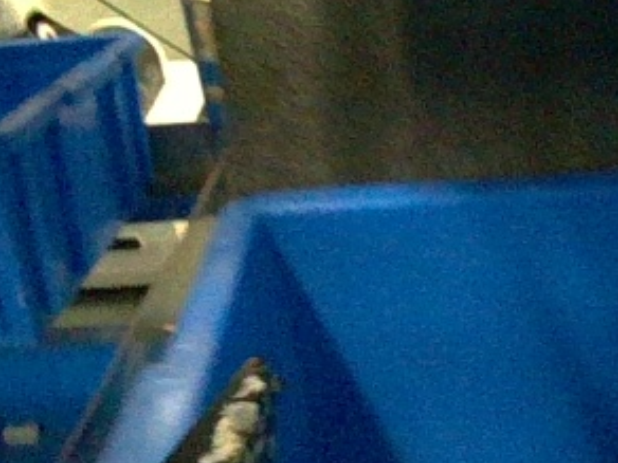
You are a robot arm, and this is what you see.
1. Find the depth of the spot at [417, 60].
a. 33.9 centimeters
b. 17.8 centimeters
a. 33.9 centimeters
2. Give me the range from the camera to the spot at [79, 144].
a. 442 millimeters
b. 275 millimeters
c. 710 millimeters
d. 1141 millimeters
c. 710 millimeters
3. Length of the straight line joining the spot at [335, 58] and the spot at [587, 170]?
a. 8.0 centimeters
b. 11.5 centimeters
b. 11.5 centimeters
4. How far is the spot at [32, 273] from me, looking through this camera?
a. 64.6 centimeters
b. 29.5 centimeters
a. 64.6 centimeters
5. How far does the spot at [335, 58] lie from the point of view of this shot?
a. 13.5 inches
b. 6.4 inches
a. 13.5 inches
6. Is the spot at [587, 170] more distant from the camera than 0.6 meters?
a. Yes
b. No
b. No
